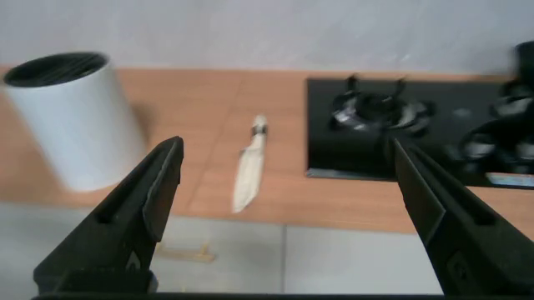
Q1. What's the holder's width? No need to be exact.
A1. ~14 cm

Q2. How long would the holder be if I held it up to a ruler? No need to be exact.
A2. ~23 cm

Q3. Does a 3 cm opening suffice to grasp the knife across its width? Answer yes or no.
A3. No

